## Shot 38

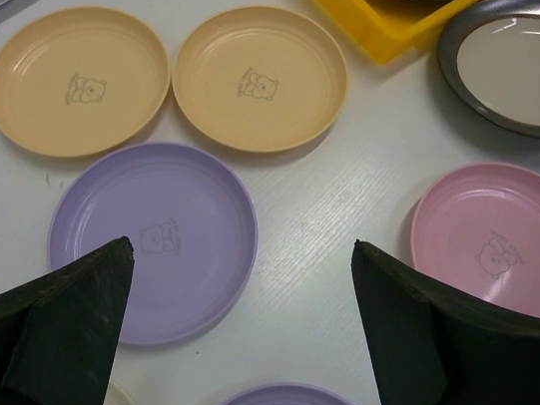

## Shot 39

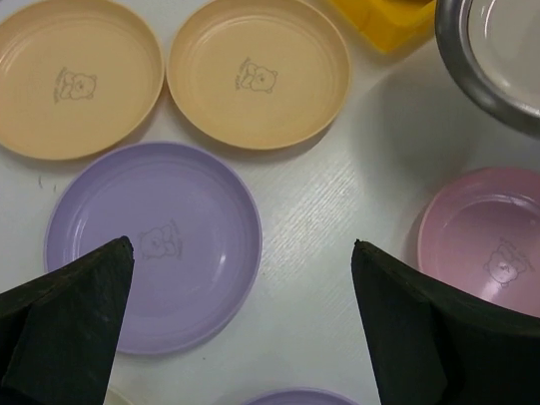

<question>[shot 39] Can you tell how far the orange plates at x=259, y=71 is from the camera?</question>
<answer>roughly 440mm</answer>
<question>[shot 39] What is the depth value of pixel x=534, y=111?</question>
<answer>roughly 293mm</answer>
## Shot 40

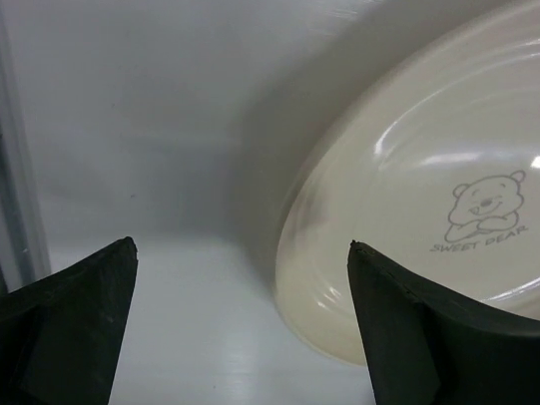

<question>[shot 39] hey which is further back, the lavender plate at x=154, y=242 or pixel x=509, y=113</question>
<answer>the lavender plate at x=154, y=242</answer>
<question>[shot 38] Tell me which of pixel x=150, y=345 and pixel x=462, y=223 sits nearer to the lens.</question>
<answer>pixel x=150, y=345</answer>
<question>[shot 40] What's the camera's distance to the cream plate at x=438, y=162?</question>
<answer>roughly 157mm</answer>
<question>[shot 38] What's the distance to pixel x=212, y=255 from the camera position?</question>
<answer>roughly 388mm</answer>
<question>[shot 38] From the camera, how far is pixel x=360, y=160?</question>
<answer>roughly 437mm</answer>
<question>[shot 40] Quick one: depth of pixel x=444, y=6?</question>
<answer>roughly 121mm</answer>
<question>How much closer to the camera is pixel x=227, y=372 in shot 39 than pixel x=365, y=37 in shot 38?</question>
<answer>114mm</answer>
